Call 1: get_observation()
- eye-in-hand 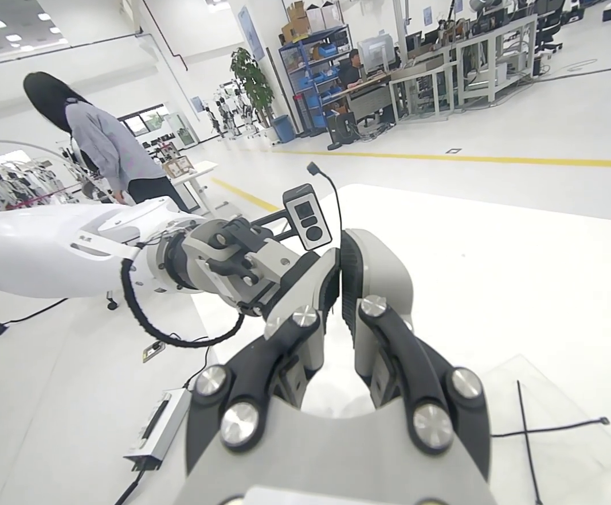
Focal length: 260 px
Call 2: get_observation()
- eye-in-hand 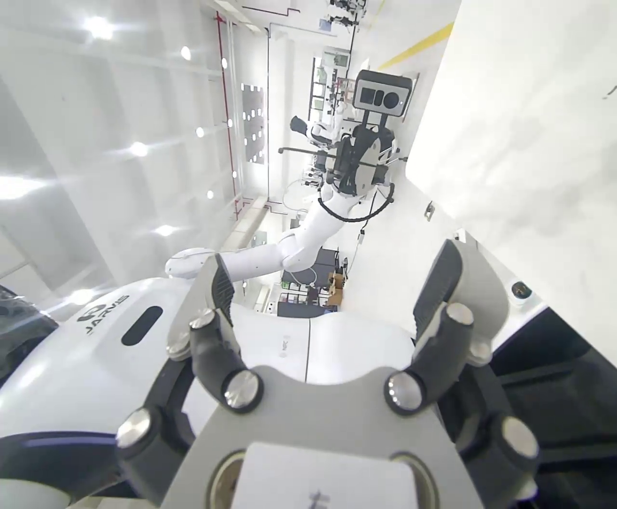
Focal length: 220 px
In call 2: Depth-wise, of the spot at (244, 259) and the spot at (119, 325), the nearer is the spot at (119, 325).
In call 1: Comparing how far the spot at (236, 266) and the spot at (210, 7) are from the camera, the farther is the spot at (210, 7).
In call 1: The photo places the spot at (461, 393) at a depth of 6.1 cm.
